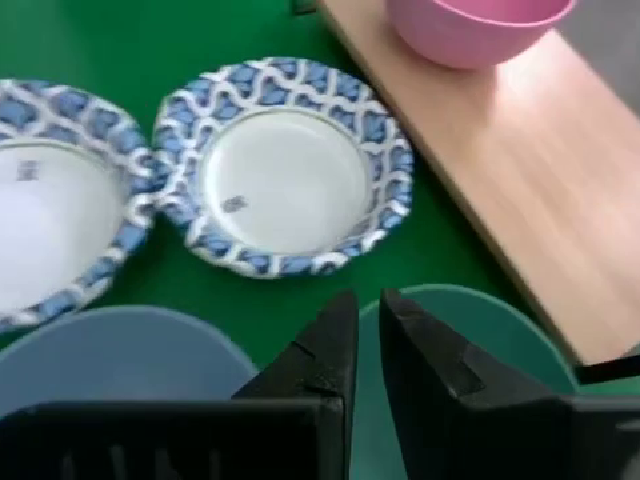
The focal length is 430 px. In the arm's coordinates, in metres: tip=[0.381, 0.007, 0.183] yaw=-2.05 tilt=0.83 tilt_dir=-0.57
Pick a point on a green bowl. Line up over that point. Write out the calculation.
Green bowl: at (498, 327)
Spot straight below the gripper: (324, 398)
Gap right in the picture ≈ 0.096 m
Gap up in the picture ≈ 0.035 m
Picture right, in the arm's axes = (cos(yaw), sin(yaw)) = (cos(-2.05), sin(-2.05)) = (-0.461, -0.887)
Picture up, in the arm's axes = (-sin(yaw), cos(yaw)) = (0.887, -0.461)
Move = gap right * picture right + gap up * picture up = 0.096 * (-0.461, -0.887) + 0.035 * (0.887, -0.461) = (-0.013, -0.101) m
Target = tip + move = (0.381, 0.007) + (-0.013, -0.101) = (0.368, -0.094) m
Distance to move = sqrt((-0.013)^2 + (-0.101)^2) = 0.102 m
Lined up before the move (within 0.02 m)? 0.102 >= 0.02, so no
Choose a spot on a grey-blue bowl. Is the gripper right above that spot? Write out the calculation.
Grey-blue bowl: at (86, 387)
Spot straight below the gripper: (324, 398)
Gap right in the picture ≈ -0.132 m
Gap up in the picture ≈ 0.000 m
Picture right, in the arm's axes = (cos(yaw), sin(yaw)) = (cos(-2.05), sin(-2.05)) = (-0.461, -0.887)
Picture up, in the arm's axes = (-sin(yaw), cos(yaw)) = (0.887, -0.461)
Move = gap right * picture right + gap up * picture up = -0.132 * (-0.461, -0.887) + 0.000 * (0.887, -0.461) = (0.061, 0.117) m
Target = tip + move = (0.381, 0.007) + (0.061, 0.117) = (0.442, 0.124) m
Distance to move = sqrt(0.061^2 + 0.117^2) = 0.132 m
Lined up (within 0.02 m)? 0.132 >= 0.02, so no
